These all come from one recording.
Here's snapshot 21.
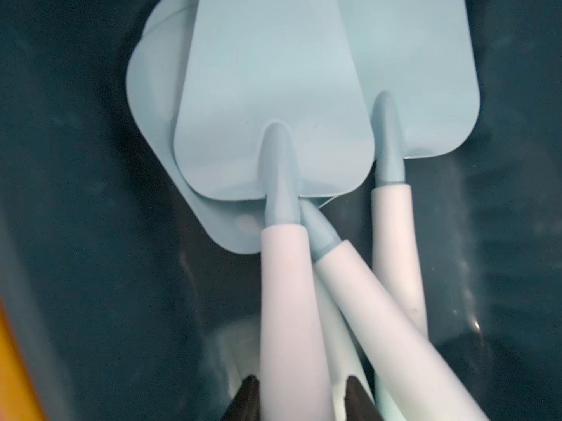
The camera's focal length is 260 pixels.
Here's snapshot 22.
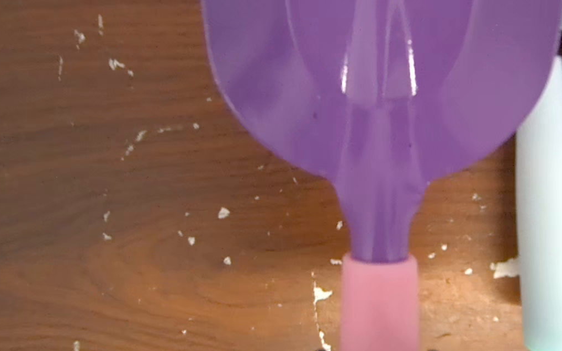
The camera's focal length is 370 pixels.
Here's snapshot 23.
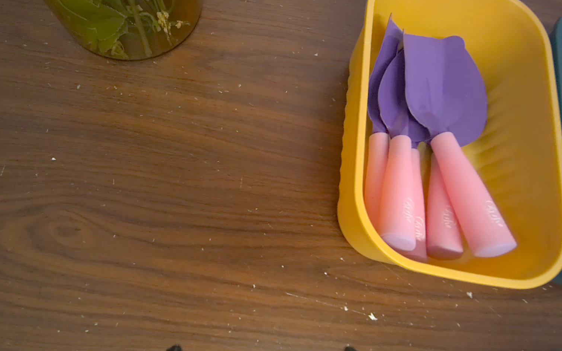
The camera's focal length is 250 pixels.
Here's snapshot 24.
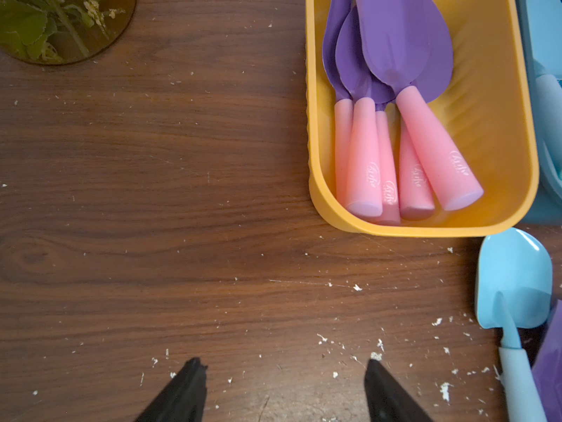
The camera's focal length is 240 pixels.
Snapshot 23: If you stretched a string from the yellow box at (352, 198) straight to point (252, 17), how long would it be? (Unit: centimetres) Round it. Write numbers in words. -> Twenty-three centimetres.
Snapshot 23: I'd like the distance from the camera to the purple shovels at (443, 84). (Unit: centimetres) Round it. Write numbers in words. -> Twenty-six centimetres.
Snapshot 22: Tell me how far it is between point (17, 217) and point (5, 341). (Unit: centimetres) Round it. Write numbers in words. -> Five centimetres.
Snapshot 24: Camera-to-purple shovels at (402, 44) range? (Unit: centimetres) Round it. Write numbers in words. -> Twenty-two centimetres.
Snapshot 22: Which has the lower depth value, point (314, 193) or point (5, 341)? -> Point (314, 193).
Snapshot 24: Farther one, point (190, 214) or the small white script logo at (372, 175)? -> Point (190, 214).
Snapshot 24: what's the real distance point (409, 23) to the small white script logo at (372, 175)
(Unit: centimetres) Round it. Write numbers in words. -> Fifteen centimetres.
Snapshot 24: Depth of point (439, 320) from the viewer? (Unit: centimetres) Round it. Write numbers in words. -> Twenty-one centimetres.
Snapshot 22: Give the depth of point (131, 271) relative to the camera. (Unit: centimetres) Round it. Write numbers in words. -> Nineteen centimetres.
